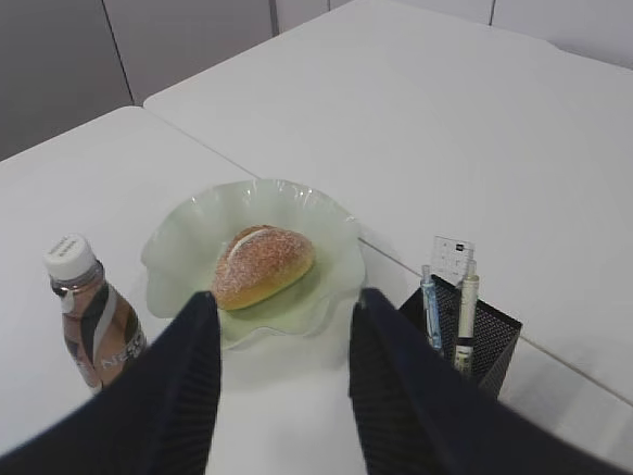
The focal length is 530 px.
The pen seen at (470, 285): left or right of the hand?
Answer:
right
